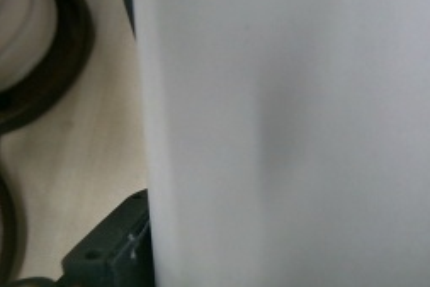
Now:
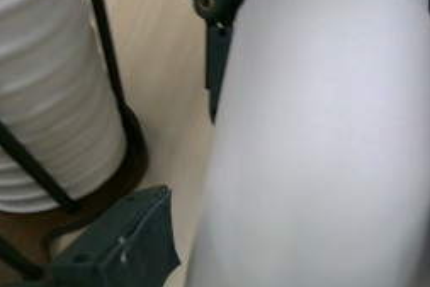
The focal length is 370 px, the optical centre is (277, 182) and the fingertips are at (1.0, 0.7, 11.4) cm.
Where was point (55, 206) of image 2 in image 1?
out of view
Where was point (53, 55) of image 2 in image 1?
out of view
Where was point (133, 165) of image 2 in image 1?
[71, 38]
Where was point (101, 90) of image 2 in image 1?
out of view
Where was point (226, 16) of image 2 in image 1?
out of view
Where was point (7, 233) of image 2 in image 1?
out of view
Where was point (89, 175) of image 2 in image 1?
[10, 61]
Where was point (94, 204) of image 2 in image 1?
[28, 97]
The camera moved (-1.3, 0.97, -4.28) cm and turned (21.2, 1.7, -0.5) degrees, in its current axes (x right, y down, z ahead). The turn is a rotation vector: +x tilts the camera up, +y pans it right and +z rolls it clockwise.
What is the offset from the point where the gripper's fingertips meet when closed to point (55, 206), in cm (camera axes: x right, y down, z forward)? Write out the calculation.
Same point in image 1: out of view, so can't triangulate
Estimated depth ≈ 19.6 cm
Right of the camera = (x - centre x) × depth / focal length = (55 - 277) × 19.6 / 370 = -11.8 cm
Down from the camera = (y - centre y) × depth / focal length = (206 - 182) × 19.6 / 370 = 1.3 cm
Offset = (right, down, depth) - fingertips = (-11.8, 1.3, 19.6) - (1.0, 0.7, 11.4) = (-12.8, 0.6, 8.2) cm
Between the fingers? no
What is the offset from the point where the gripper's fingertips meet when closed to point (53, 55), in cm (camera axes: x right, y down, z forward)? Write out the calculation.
Same point in image 1: out of view, so can't triangulate
Estimated depth ≈ 13.7 cm
Right of the camera = (x - centre x) × depth / focal length = (53 - 277) × 13.7 / 370 = -8.3 cm
Down from the camera = (y - centre y) × depth / focal length = (55 - 182) × 13.7 / 370 = -4.7 cm
Offset = (right, down, depth) - fingertips = (-8.3, -4.7, 13.7) - (1.0, 0.7, 11.4) = (-9.3, -5.4, 2.3) cm
Between the fingers? no
